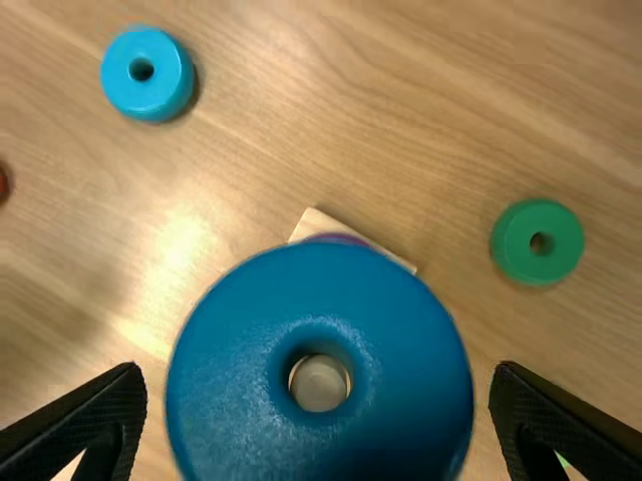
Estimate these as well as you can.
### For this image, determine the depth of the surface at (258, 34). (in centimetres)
27.4 centimetres.

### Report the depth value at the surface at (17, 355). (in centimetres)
29.1 centimetres.

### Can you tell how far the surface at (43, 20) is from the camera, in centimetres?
28.1 centimetres.

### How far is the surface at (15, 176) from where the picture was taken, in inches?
11.3 inches.

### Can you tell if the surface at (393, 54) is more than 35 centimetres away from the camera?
No.

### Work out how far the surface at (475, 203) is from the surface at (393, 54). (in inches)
4.7 inches.

